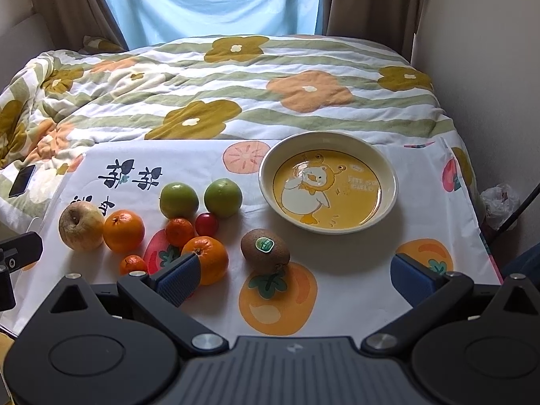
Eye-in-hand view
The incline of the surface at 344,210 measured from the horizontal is 2°.
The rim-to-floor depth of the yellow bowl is 0.03 metres.
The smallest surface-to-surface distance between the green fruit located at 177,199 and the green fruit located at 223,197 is 0.01 metres.
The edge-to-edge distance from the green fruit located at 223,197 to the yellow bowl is 0.03 metres.
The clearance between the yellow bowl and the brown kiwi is 0.04 metres.
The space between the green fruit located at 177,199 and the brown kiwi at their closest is 0.09 metres.
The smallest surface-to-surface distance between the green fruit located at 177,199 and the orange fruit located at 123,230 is 0.03 metres.
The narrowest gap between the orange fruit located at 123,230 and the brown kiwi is 0.14 metres.
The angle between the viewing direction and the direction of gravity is 38°.
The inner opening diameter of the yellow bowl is 0.19 metres.
